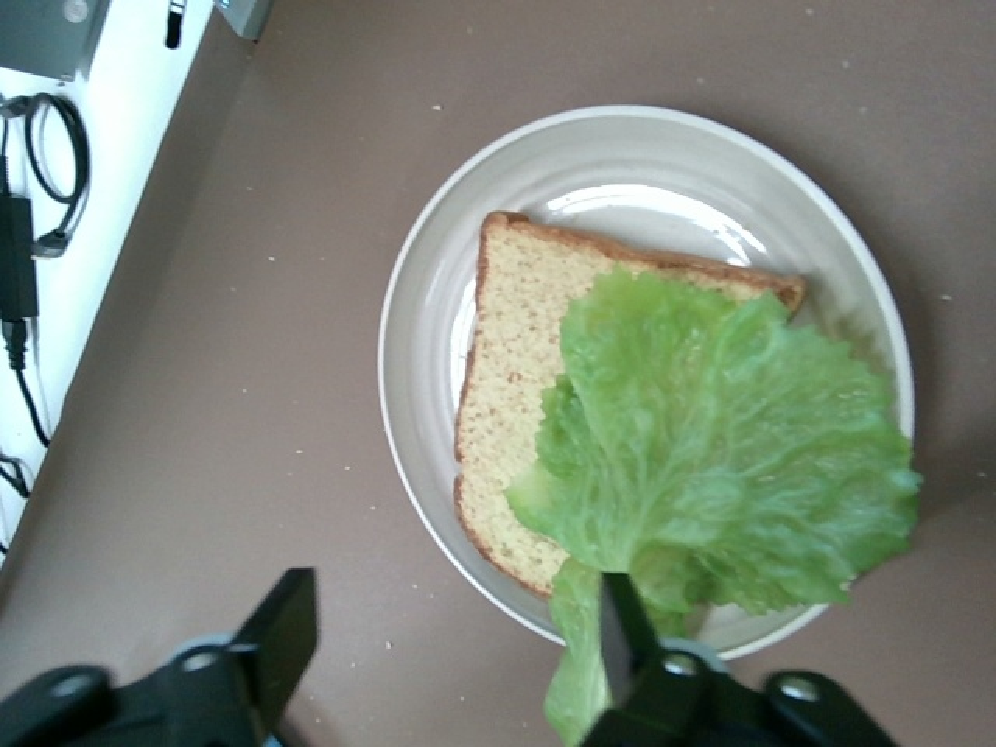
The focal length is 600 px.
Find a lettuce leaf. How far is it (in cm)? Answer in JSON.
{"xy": [724, 455], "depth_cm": 17.6}
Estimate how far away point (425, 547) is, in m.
0.310
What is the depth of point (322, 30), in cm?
29.5
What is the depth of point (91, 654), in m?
0.591
